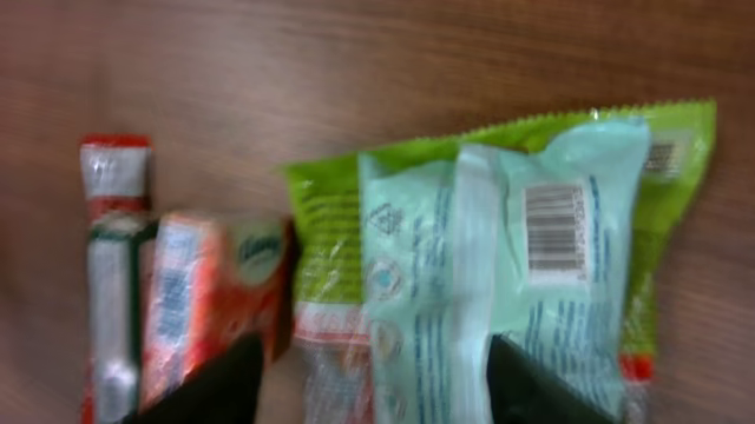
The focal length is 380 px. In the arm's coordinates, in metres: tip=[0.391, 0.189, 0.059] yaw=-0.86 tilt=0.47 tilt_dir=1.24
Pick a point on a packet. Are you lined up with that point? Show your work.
Packet: pixel (221, 253)
Going straight down, the gripper lands at: (388, 328)
Gap right in the image ≈ -0.060 m
Gap up in the image ≈ 0.019 m
Image right, in the arm's axes = (cos(yaw), sin(yaw)) = (cos(-0.86), sin(-0.86)) = (0.652, -0.758)
Image up, in the arm's axes = (-sin(yaw), cos(yaw)) = (0.758, 0.652)
Move = gap right × image right + gap up × image up = -0.060 × (0.652, -0.758) + 0.019 × (0.758, 0.652) = (-0.025, 0.058) m
Target = tip + move = (0.391, 0.189) + (-0.025, 0.058) = (0.366, 0.247) m
Length of the move = √((-0.025)² + 0.058²) = 0.063 m
Lined up (within 0.02 m)? 0.063 ≥ 0.02, so no
